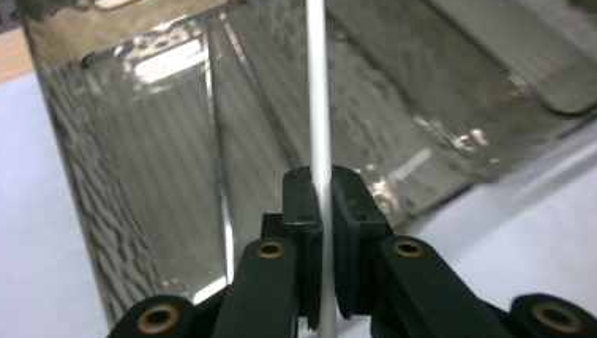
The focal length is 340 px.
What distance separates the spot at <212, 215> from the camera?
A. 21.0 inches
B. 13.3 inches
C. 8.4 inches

C

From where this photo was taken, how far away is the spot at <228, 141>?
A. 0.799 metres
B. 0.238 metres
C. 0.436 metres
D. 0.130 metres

B

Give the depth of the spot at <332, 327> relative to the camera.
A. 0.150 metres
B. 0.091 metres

B

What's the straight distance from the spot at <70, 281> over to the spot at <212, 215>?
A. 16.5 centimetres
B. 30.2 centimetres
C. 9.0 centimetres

C

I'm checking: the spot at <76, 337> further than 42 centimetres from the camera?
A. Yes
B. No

B

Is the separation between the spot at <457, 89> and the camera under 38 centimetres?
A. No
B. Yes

B

